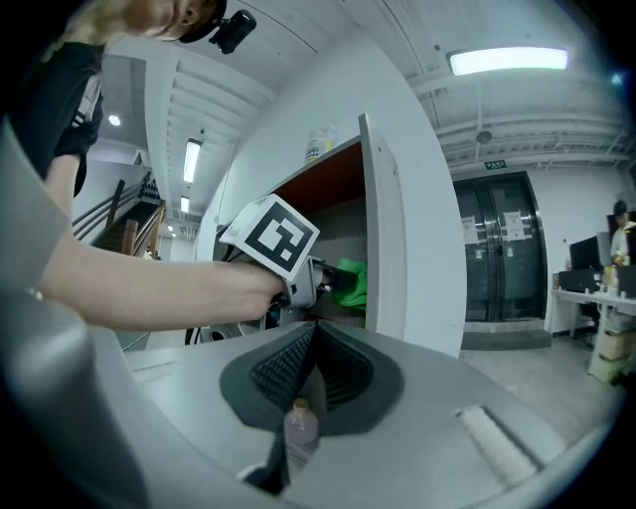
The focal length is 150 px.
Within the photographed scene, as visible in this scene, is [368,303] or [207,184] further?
[207,184]

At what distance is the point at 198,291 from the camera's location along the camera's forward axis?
101 millimetres

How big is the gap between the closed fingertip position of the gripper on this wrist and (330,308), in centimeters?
22.6

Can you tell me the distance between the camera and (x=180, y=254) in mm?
4248

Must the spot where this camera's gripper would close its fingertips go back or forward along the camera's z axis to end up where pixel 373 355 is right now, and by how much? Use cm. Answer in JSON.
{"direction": "back", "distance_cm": 4.6}

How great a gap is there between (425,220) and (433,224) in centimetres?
1.5

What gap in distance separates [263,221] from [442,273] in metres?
0.250

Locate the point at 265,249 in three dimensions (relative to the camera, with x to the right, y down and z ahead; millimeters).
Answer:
(-48, -1, 131)

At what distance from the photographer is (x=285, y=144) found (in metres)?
0.605

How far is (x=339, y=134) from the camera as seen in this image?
1.218ft

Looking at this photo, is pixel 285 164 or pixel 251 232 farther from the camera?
pixel 285 164

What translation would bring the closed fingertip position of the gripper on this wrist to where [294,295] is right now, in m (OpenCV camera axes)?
(-0.017, -0.008, 0.038)

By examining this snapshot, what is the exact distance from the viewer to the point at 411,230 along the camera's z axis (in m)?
0.226

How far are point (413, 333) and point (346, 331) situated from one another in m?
0.189

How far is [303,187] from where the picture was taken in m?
0.283

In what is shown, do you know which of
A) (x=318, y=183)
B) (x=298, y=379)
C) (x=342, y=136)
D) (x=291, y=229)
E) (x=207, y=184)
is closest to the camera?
(x=298, y=379)

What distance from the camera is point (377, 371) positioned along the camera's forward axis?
1.92 inches

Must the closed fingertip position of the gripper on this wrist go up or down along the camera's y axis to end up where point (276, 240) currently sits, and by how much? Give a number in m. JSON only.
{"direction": "up", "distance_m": 0.062}

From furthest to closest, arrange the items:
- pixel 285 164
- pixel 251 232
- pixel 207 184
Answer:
pixel 207 184 → pixel 285 164 → pixel 251 232

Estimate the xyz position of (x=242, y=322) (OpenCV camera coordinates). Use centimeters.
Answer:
(-10.1, 9.7, 17.7)

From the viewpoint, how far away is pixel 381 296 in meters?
0.127

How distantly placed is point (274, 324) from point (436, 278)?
235 millimetres

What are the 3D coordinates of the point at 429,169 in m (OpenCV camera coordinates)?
(0.195, -0.142, 0.210)

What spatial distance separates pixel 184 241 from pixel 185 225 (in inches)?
27.73

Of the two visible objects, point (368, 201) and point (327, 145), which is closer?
point (368, 201)

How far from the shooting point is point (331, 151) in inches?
7.61

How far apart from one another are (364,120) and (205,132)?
2.624 m
